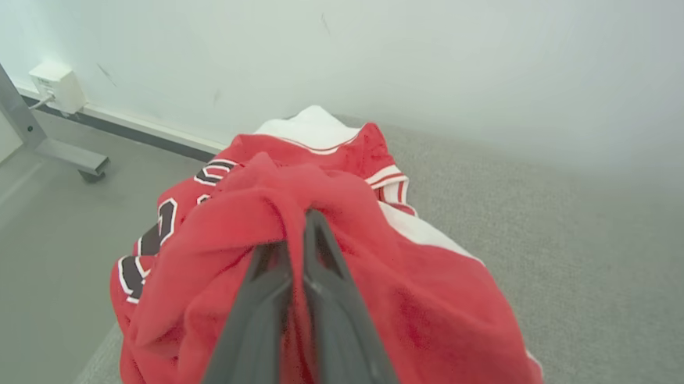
I'm trying to figure out if the white box seen at (55, 85) or pixel (614, 69) is closer to the camera. Which? pixel (614, 69)
Which one is more distant from the lens: pixel (42, 21) or pixel (535, 304)? pixel (42, 21)
I'd like to know the distance between the white box seen at (55, 85) and pixel (649, 337). Roughly is fine. Spell it out. nine hundred thirty-two millimetres
how far pixel (535, 304) from pixel (6, 15)
Roughly is fine. Spell it out. nine hundred thirty-nine millimetres
How far off is pixel (649, 337) from whoever took this picture? Roughly is fine. Spell it out. two hundred sixty millimetres
Who's farther from the camera here, pixel (574, 108) or pixel (582, 343)? pixel (574, 108)
